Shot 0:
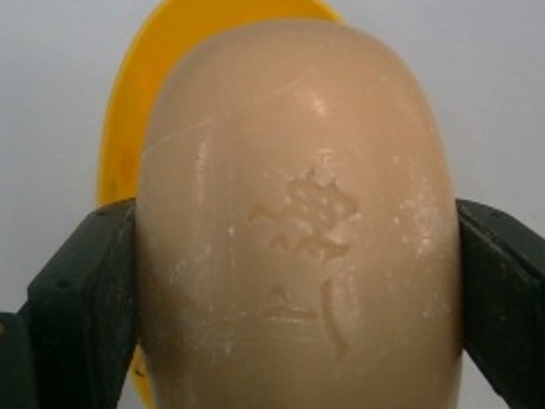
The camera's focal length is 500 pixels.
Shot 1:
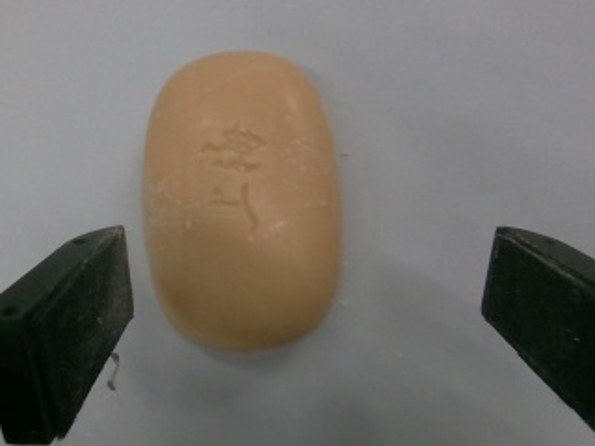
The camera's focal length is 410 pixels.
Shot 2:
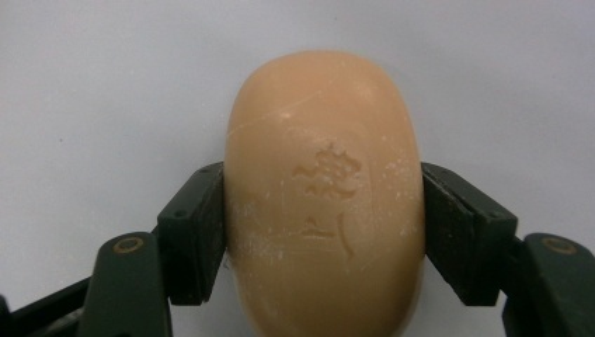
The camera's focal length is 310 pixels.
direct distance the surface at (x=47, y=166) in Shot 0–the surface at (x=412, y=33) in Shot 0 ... 0.14 meters
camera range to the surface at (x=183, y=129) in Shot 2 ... 0.10 meters
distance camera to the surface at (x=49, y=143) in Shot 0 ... 0.17 meters
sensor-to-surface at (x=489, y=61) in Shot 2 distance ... 0.10 meters
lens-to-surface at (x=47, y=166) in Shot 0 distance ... 0.17 meters
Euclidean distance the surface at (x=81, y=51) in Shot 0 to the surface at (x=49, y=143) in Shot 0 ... 0.04 meters
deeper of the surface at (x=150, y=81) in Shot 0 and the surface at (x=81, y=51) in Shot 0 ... the surface at (x=81, y=51) in Shot 0
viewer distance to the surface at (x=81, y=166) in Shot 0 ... 0.17 meters
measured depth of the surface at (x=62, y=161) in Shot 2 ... 0.11 meters
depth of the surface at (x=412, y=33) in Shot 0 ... 0.18 meters
